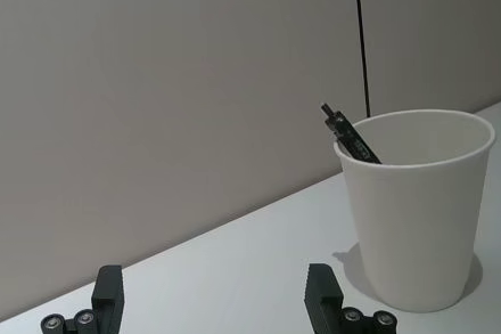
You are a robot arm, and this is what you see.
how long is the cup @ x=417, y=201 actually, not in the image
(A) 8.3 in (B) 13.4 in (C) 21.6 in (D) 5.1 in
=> (D)
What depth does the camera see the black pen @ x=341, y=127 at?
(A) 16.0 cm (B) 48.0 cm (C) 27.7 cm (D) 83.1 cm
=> (C)
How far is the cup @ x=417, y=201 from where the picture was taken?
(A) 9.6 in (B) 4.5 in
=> (A)
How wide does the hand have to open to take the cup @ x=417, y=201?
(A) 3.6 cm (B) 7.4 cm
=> (B)
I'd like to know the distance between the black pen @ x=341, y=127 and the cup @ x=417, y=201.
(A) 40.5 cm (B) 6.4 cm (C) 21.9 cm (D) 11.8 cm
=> (B)
